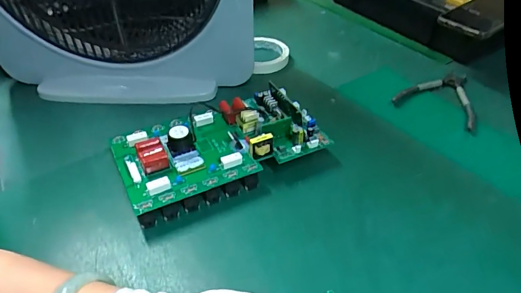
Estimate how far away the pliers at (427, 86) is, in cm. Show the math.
Opposite edges: (391, 98), (475, 127)
Actual size across the line of sight ≈ 13.4 cm
Apparent size = √((475 - 391)² + (127 - 98)²) = 89 px
Focal length ≈ 390 px
Depth = focal length × actual size / apparent size = 390 × 13.4 / 89 = 58.7 cm
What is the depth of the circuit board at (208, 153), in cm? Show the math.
Opposite edges: (125, 190), (313, 117)
Actual size across the line of sight ≈ 23.8 cm
Apparent size = √((313 - 125)² + (190 - 117)²) = 202 px
Depth = focal length × actual size / apparent size = 390 × 23.8 / 202 = 46.0 cm
